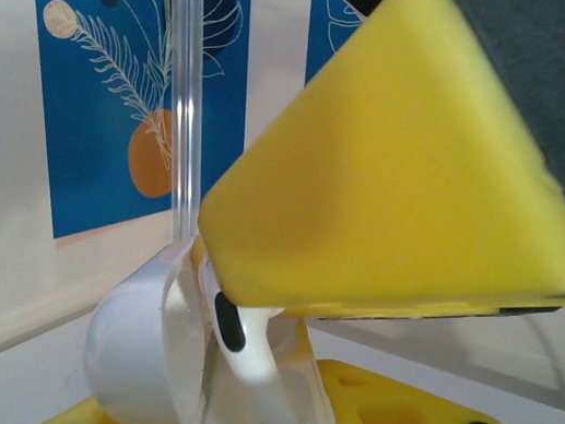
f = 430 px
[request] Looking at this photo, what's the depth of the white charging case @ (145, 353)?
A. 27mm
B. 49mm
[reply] B
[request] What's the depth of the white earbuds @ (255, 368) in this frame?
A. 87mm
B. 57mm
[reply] B
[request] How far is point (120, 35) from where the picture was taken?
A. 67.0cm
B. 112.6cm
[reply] A
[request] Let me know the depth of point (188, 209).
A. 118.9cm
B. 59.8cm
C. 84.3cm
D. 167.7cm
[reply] C
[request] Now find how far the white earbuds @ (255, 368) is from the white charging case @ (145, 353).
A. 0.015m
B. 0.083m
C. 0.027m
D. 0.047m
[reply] A
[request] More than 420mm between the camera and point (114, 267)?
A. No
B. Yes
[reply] B
